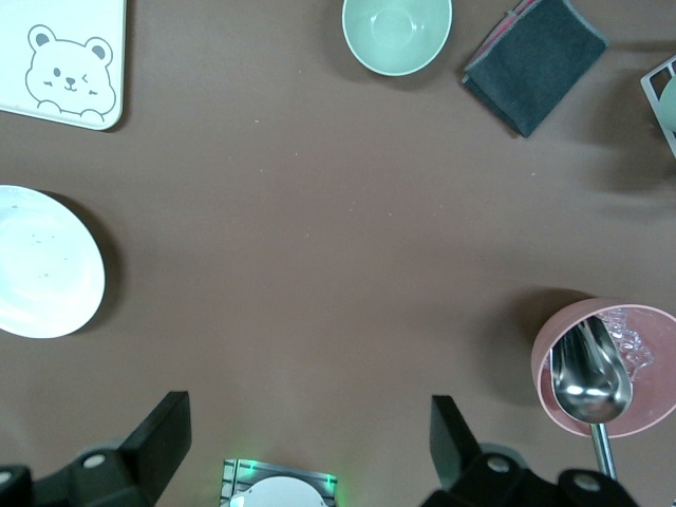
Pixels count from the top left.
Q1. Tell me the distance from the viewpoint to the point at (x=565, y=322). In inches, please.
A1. 20.6 in

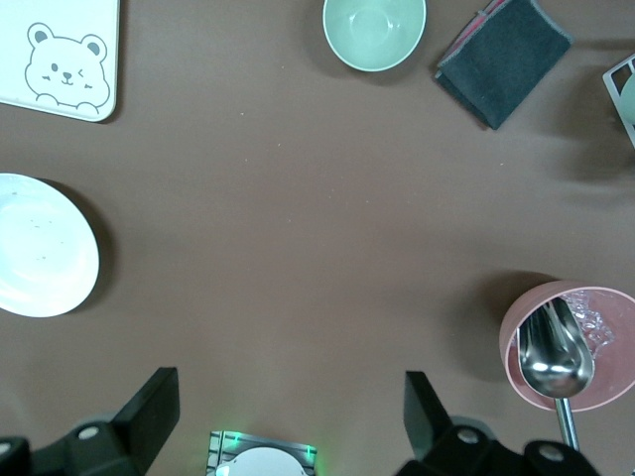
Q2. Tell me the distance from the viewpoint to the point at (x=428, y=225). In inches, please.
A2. 22.6 in

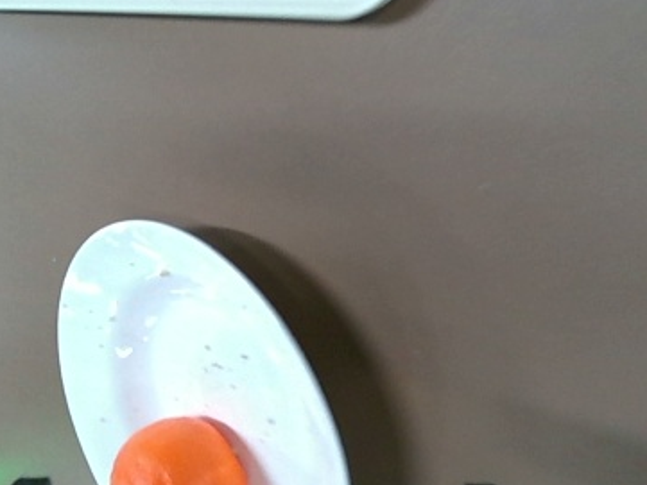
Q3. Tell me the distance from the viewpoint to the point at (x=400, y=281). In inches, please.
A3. 11.2 in

